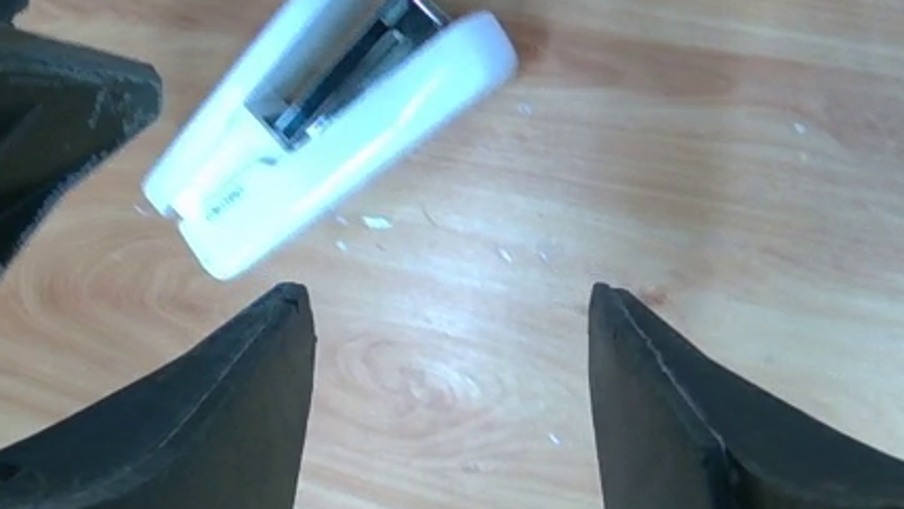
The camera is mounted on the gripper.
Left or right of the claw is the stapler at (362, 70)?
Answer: left
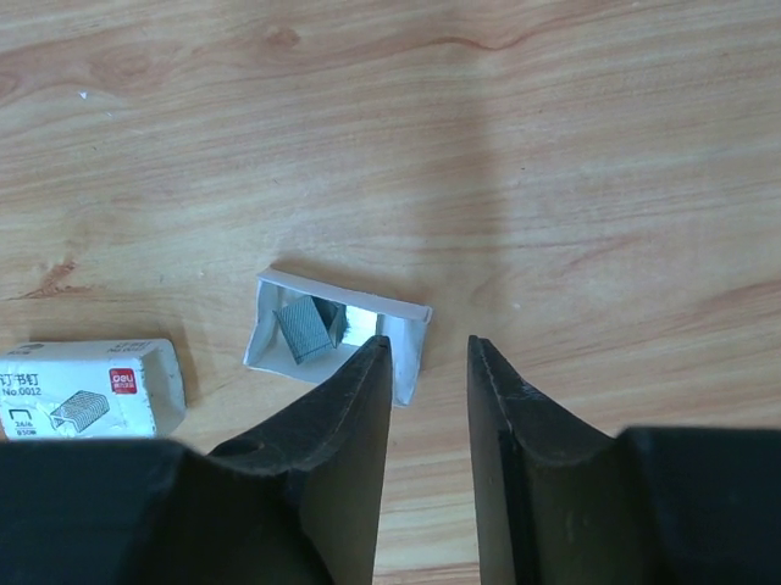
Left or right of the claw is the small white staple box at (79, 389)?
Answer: left
